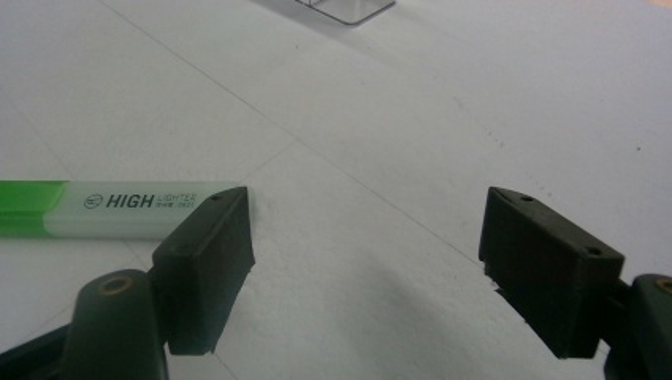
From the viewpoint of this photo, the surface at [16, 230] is 139 mm away.
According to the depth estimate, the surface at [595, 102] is 210 mm from the camera.
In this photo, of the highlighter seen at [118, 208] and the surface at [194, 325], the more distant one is the highlighter seen at [118, 208].
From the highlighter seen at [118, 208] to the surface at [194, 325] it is 95 mm.
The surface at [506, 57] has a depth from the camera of 236 mm.
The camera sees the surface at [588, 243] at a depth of 69 mm.
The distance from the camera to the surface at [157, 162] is 175 mm.
